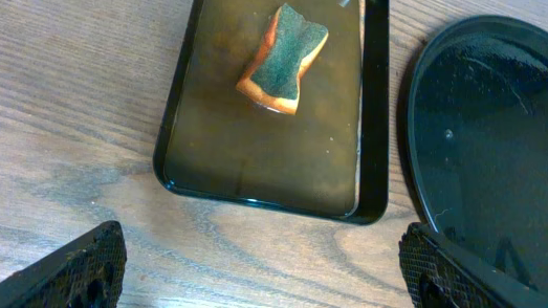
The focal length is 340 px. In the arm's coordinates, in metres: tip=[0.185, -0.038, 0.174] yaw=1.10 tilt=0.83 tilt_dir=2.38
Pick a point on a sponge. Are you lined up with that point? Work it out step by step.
Sponge: at (294, 39)
Going straight down, the gripper lands at: (190, 238)
Gap right in the image ≈ 0.076 m
Gap up in the image ≈ 0.169 m
Image right, in the arm's axes = (cos(yaw), sin(yaw)) = (cos(1.10), sin(1.10)) = (0.454, 0.891)
Image up, in the arm's axes = (-sin(yaw), cos(yaw)) = (-0.891, 0.454)
Move = gap right · image right + gap up · image up = 0.076 · (0.454, 0.891) + 0.169 · (-0.891, 0.454) = (-0.116, 0.144) m
New position = tip + move = (0.185, -0.038) + (-0.116, 0.144) = (0.069, 0.106) m
Length of the move = √((-0.116)² + 0.144²) = 0.185 m
Lined up (within 0.02 m)? 0.185 ≥ 0.02, so no
